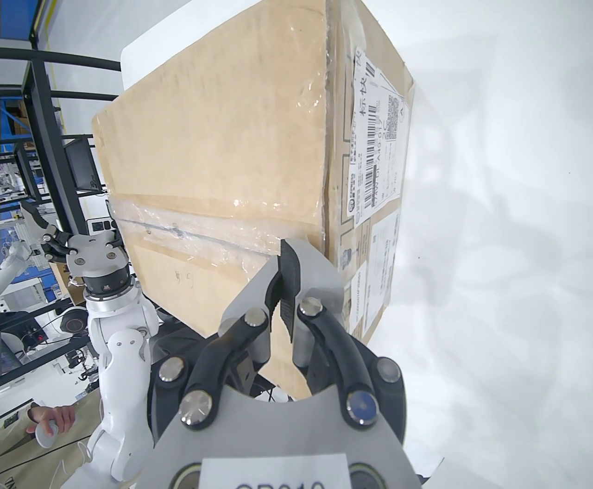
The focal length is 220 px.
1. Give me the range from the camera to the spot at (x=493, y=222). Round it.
19 cm
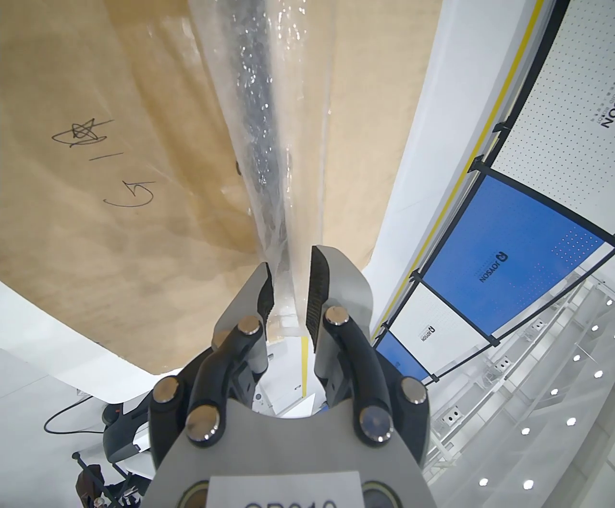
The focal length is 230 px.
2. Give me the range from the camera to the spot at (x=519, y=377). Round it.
472 cm
